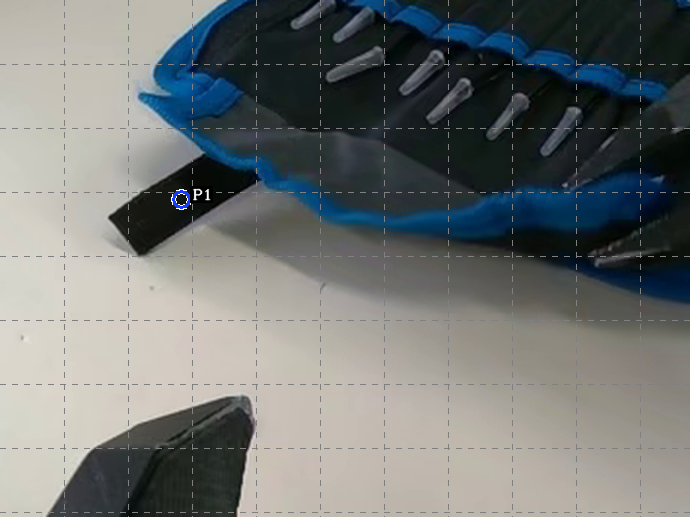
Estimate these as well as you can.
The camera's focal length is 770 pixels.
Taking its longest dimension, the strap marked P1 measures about 41 millimeters.
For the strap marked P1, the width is 17 millimeters.
